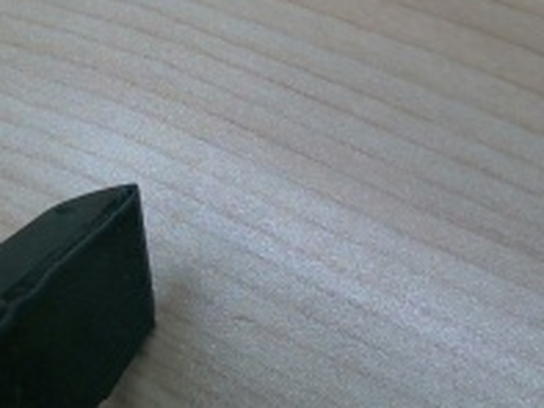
> how much further back is pixel [6, 45] compared to pixel [429, 359]
39mm
> Pixel [349, 224] — depth?
106mm
> Estimate depth: pixel [476, 136].
108mm
> Tell me if pixel [343, 191] is nearer to the camera than 50mm.
No
> I'd like the distance from the camera to pixel [443, 28].
118mm
> Report the depth value at pixel [492, 279].
98mm
